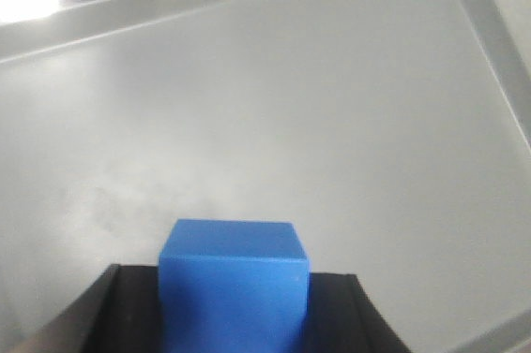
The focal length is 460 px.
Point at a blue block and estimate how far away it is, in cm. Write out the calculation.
Position in the image: (234, 278)
Edges: (161, 303), (305, 308)
Apparent size = sqrt((305 - 161)^2 + (308 - 303)^2) = 144 px
Physical size: about 3.2 cm
Depth = focal length * physical size / apparent size = 460 * 3.2 / 144 = 10.2 cm
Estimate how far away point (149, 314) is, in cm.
9.6
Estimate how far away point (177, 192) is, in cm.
24.3
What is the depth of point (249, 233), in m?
0.126
